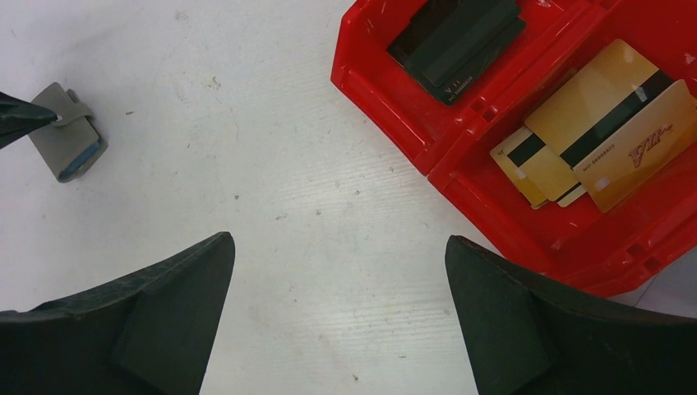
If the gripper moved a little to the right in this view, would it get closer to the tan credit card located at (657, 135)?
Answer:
Yes.
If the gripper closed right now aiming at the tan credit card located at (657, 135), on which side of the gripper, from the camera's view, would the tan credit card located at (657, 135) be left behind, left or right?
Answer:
Right.
